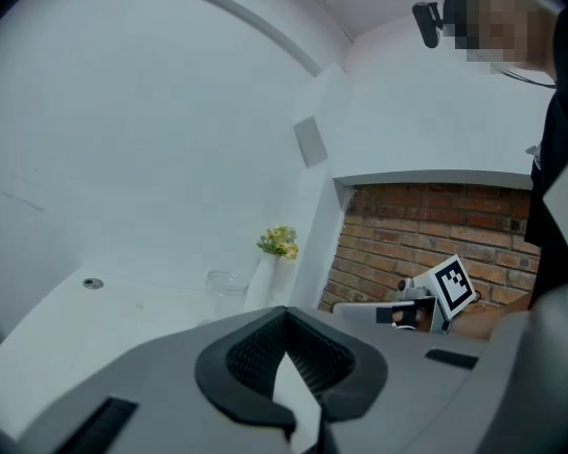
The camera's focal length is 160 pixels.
Camera-to-spot at pixel (296, 149) range? Roughly is fine. Reply in plain English.
Answer:
The spot at pixel (296, 149) lies at roughly 31 in from the camera.
So how far away from us is the spot at pixel (221, 171) in this picture? Roughly is fine. Reply in plain English.
Answer:
The estimated depth of the spot at pixel (221, 171) from the camera is 22 in.
Does the spot at pixel (265, 186) fall at a range of less than 20 in from the camera? Answer yes or no.
Answer:
no
I'd like to know the distance between the spot at pixel (221, 171) and the spot at pixel (175, 219). Roughly is fine. Reply in plain English.
Answer:
The segment joining the spot at pixel (221, 171) and the spot at pixel (175, 219) has a length of 10 in.
Depth estimate for the spot at pixel (210, 150), please. Roughly is fine. Reply in plain English.
Answer:
From where the picture was taken, the spot at pixel (210, 150) is about 21 in away.
